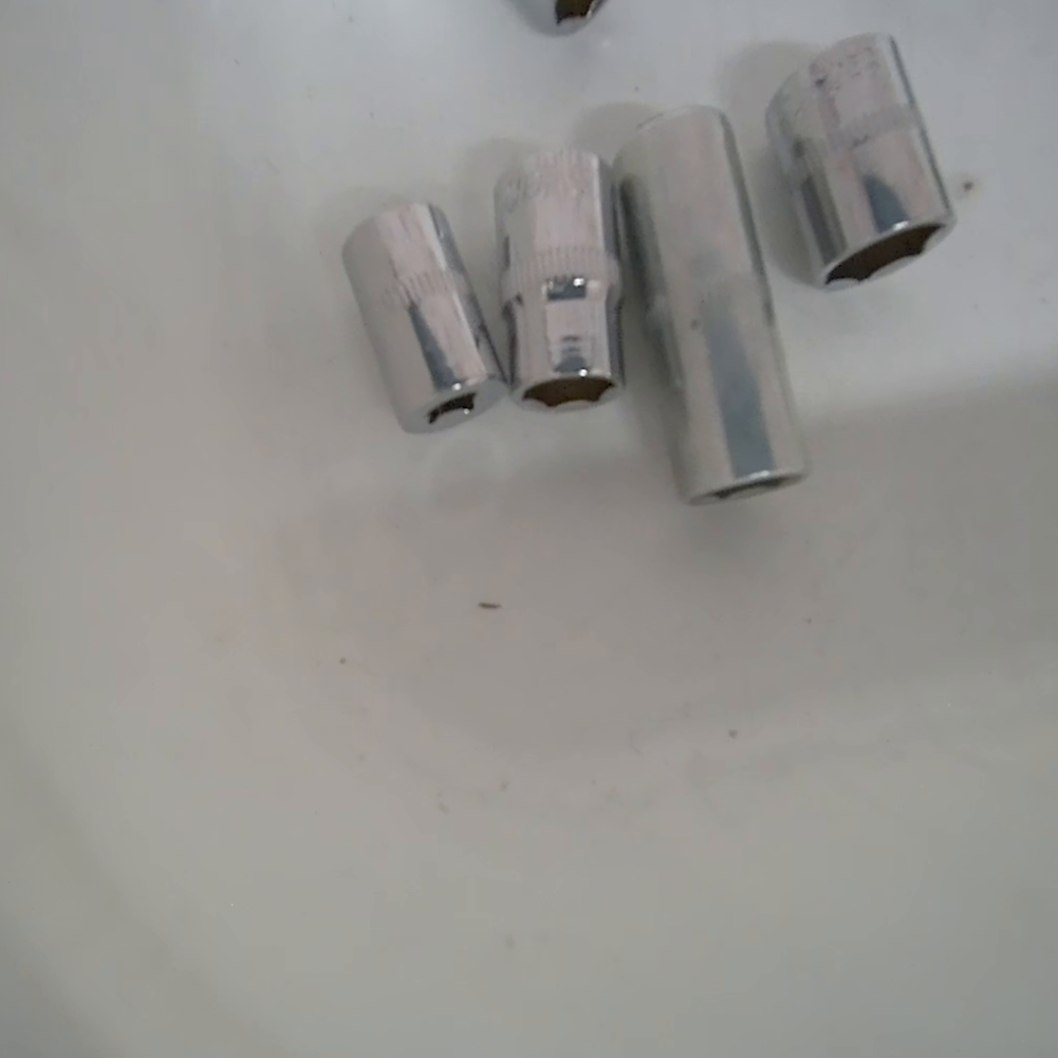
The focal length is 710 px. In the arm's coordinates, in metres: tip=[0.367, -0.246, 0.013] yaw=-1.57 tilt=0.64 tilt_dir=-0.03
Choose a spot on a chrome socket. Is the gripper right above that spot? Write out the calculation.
Chrome socket: at (689, 230)
Going straight down, the gripper lands at: (477, 927)
Gap right in the image ~ 0.028 m
Gap up in the image ~ 0.086 m
Image right, in the arm's axes = (cos(yaw), sin(yaw)) = (cos(-1.57), sin(-1.57)) = (0.001, -1.000)
Image up, in the arm's axes = (-sin(yaw), cos(yaw)) = (1.000, 0.001)
Move = gap right * image right + gap up * image up = 0.028 * (0.001, -1.000) + 0.086 * (1.000, 0.001) = (0.086, -0.028) m
Goal = tip + move = (0.367, -0.246) + (0.086, -0.028) = (0.453, -0.274) m
Length of the move = sqrt(0.086**2 + (-0.028)**2) = 0.090 m
Lined up (within 0.02 m)? 0.090 >= 0.02, so no
